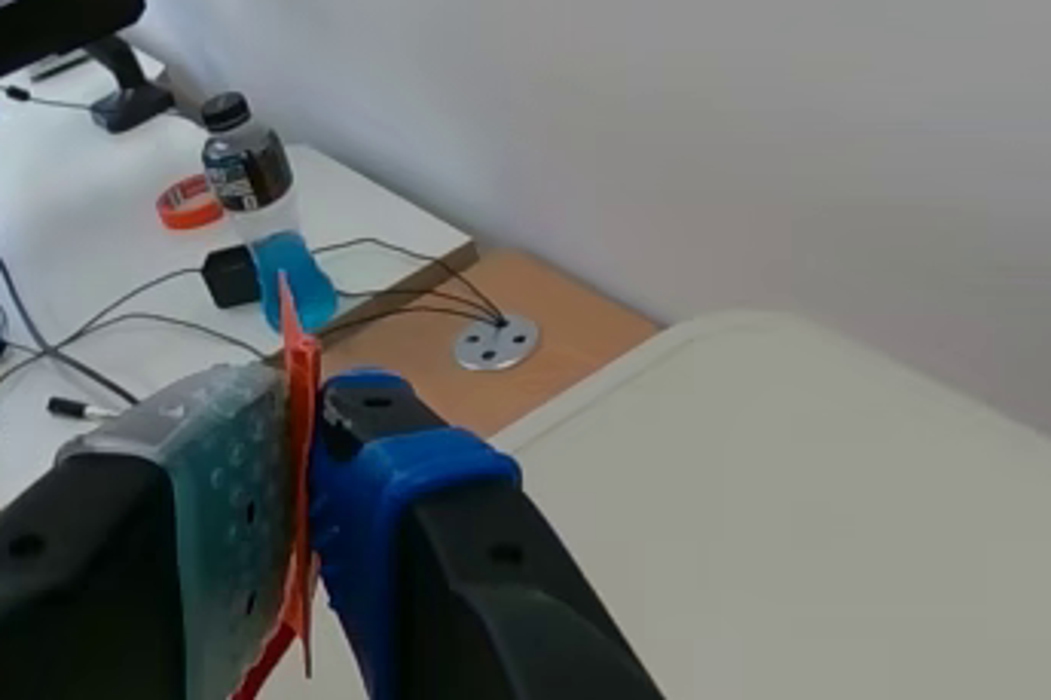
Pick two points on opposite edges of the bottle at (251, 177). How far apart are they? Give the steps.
Physical size ≈ 22.4 cm
Opposite edges: (217, 96), (315, 327)
Size in pixels = sqrt((315 - 217)^2 + (327 - 96)^2) = 251 px
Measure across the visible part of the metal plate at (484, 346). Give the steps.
Physical size ≈ 7.5 cm
Opposite edges: (453, 353), (540, 335)
Size in pixels = sqrt((540 - 453)^2 + (353 - 335)^2) = 89 px
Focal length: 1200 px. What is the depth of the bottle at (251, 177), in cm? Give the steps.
Depth = focal length * physical size / size in pixels = 1200 * 22.4 / 251 = 107.1 cm
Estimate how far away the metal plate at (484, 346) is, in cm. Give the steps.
Depth = focal length * physical size / size in pixels = 1200 * 7.5 / 89 = 101.1 cm
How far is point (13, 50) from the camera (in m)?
1.344
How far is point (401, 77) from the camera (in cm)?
115.1
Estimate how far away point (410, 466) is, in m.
0.103
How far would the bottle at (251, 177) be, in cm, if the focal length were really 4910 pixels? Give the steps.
Depth = focal length * physical size / size in pixels = 4910 * 22.4 / 251 = 438.2 cm
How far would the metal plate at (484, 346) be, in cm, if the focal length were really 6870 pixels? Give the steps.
Depth = focal length * physical size / size in pixels = 6870 * 7.5 / 89 = 578.9 cm
